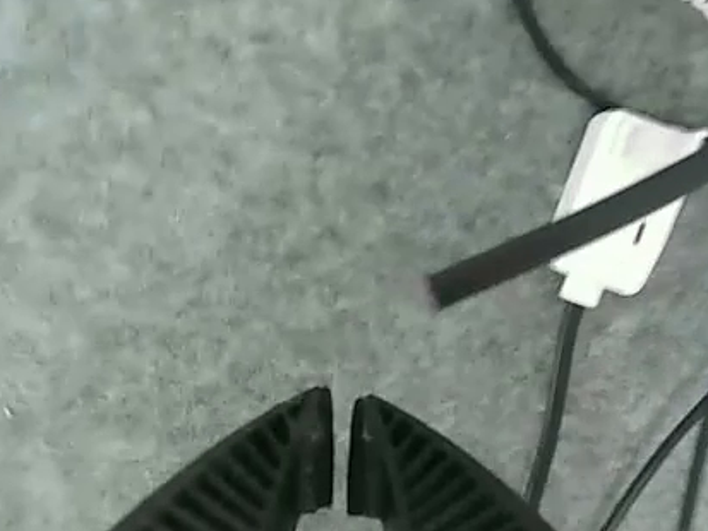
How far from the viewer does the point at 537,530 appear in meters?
0.094

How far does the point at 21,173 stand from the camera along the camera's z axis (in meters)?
0.236

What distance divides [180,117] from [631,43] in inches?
5.42

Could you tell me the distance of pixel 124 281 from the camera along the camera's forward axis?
9.42 inches

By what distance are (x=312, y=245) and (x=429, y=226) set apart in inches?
1.43

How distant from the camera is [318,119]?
0.235m

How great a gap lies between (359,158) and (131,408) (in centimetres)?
10.4

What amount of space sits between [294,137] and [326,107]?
1.3 centimetres

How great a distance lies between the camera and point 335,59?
9.17 inches

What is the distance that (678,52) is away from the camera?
0.234 meters

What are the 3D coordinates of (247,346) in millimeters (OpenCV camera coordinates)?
(-33, 25, 241)

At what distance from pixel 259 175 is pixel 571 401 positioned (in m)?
0.122

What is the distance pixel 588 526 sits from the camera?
0.249 meters

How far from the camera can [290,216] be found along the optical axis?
9.35 inches

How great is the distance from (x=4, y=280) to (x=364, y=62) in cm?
12.6

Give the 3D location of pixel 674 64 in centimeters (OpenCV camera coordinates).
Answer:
(9.8, -6.2, 23.4)

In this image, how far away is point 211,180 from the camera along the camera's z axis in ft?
0.776

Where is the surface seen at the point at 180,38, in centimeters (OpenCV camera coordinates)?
(-5.0, -6.6, 23.2)
